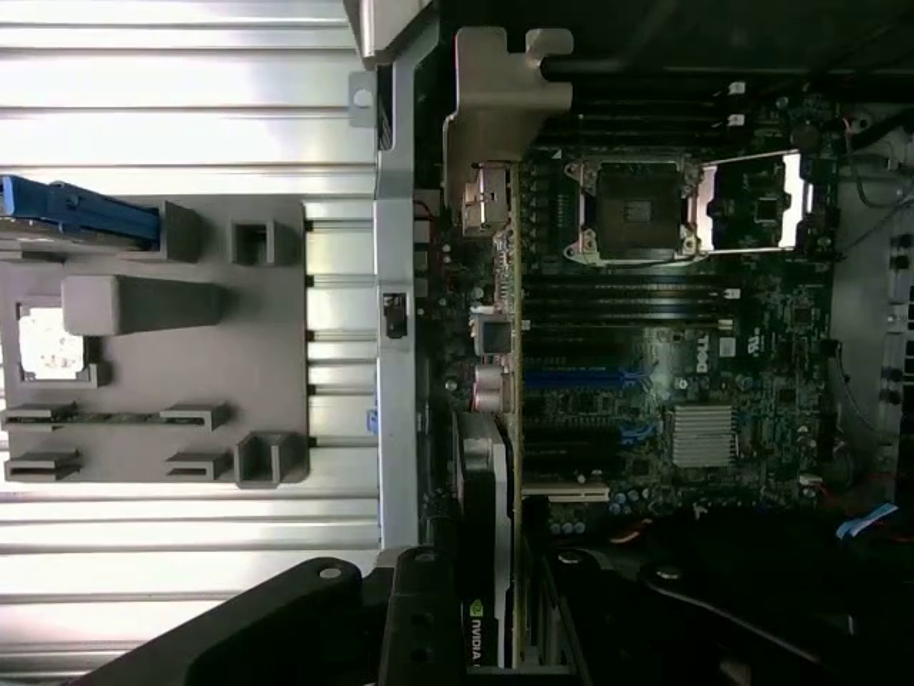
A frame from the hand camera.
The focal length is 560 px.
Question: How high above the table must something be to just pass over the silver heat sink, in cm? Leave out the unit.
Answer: 2.4

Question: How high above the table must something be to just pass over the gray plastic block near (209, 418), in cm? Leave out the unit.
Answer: 3.3

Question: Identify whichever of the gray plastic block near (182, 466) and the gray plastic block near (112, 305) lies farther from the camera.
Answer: gray plastic block near (182, 466)

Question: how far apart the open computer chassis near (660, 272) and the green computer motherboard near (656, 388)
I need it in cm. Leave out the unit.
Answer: 8.2

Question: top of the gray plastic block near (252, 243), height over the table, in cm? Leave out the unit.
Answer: 4.3

